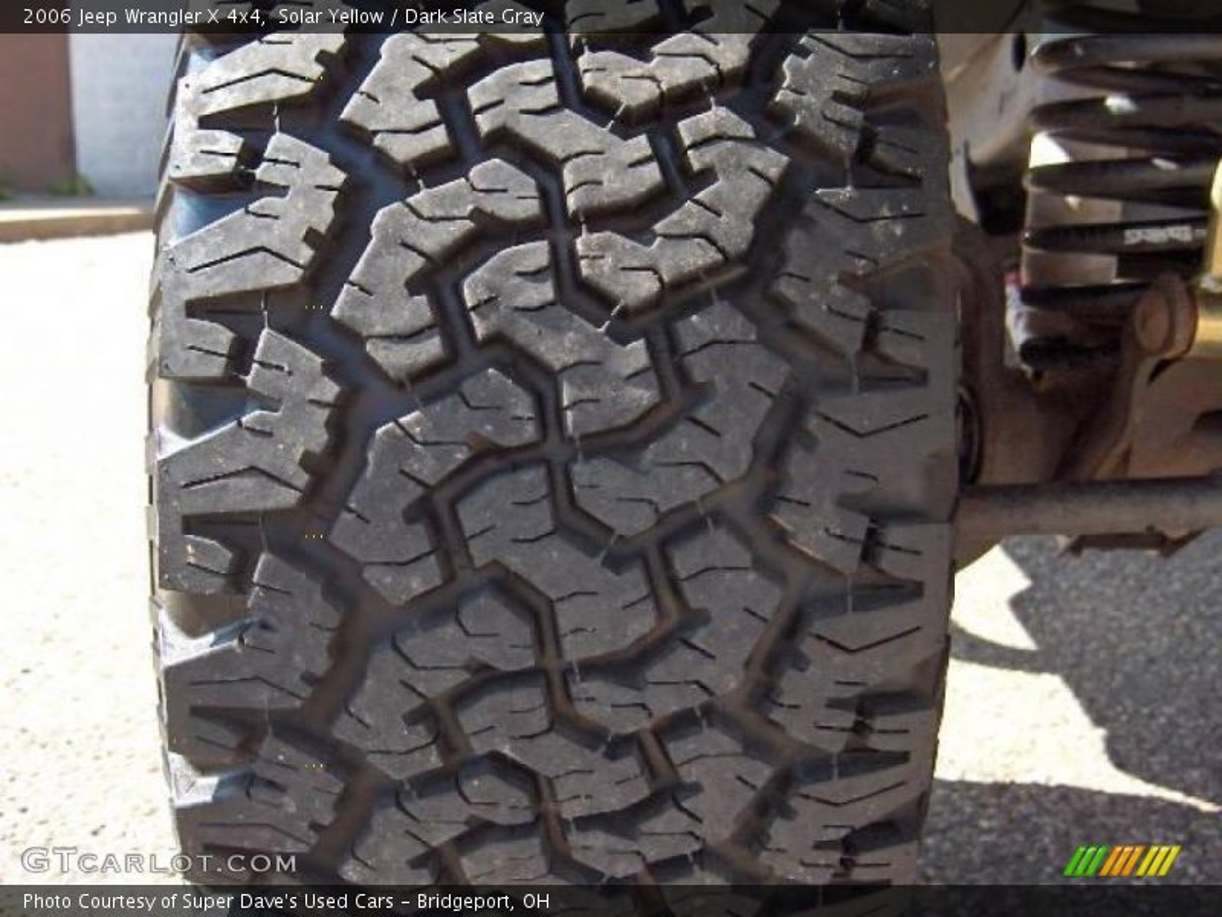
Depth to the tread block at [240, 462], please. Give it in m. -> 0.650 metres.
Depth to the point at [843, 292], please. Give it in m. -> 0.649 metres.
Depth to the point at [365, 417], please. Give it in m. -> 0.647 metres.
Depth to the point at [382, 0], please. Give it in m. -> 0.665 metres.
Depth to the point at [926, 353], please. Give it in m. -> 0.655 metres.
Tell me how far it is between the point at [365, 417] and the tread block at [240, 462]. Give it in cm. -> 4.1 centimetres.
